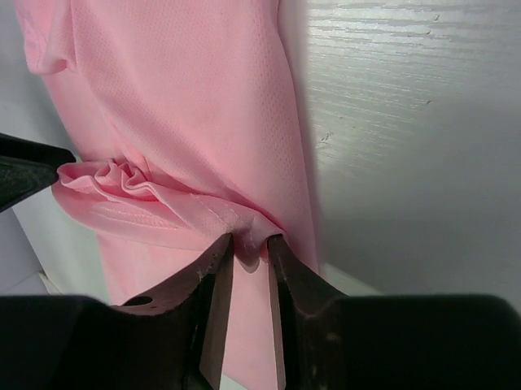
Question: left/right distance from the fingertips to the pink cloth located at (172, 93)
Roughly is fine.
Answer: 4 centimeters left.

Question: remaining TCP advance to the pink cloth? Roughly is fine.
Answer: Around 5 centimeters.

